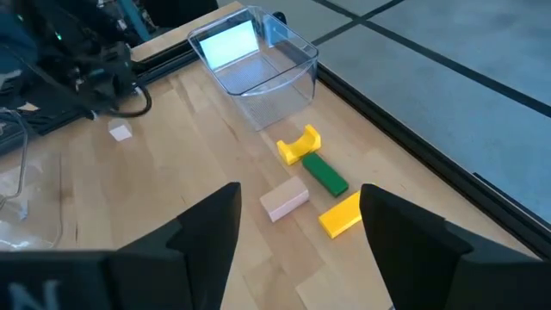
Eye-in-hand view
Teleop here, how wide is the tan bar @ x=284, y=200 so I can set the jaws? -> Just about 0.036 meters.
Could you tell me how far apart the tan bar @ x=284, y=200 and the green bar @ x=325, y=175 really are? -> 0.071 meters or so.
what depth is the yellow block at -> Roughly 0.346 meters.
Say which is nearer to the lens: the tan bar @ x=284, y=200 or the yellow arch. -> That would be the tan bar.
